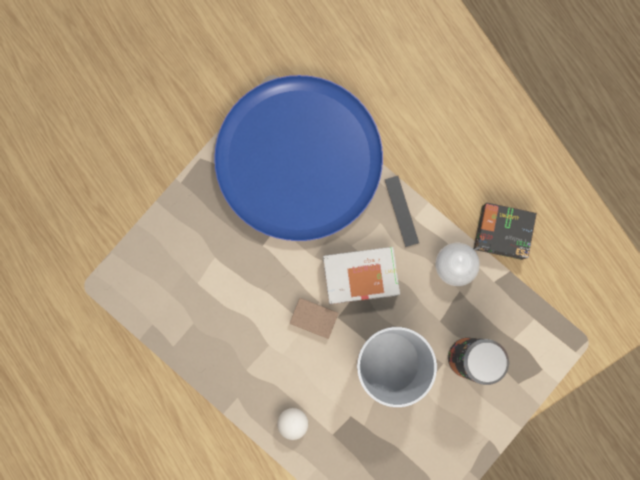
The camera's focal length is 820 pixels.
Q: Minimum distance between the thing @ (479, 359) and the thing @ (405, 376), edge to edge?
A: Around 3.0 cm.
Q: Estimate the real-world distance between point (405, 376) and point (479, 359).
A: Around 15.3 cm.
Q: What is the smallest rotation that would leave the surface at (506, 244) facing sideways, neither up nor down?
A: Around 90 degrees.
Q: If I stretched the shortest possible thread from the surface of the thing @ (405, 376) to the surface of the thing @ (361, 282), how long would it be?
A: Around 4.4 cm.
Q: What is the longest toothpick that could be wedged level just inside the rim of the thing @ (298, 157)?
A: Around 22.2 cm.
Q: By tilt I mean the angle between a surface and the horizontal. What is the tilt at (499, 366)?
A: Around 1 degree.
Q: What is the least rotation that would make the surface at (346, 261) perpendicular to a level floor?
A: Around 90 degrees.
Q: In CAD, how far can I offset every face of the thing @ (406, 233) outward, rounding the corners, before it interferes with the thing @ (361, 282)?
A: Around 1.9 cm.
